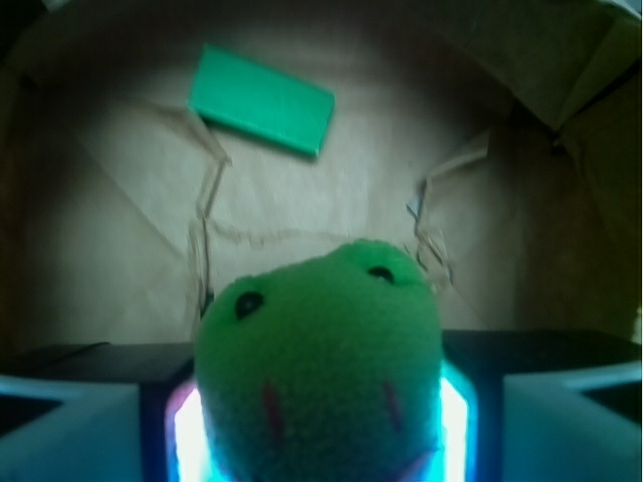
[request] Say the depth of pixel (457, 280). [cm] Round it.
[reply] Approx. 17 cm.
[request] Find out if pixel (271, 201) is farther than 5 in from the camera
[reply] Yes.
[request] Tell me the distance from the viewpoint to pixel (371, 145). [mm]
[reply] Approx. 164 mm.
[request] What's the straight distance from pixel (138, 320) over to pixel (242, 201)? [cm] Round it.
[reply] Approx. 8 cm.
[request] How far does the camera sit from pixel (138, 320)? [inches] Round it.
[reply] Approx. 6 in.
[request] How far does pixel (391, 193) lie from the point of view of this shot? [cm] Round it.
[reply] Approx. 17 cm.
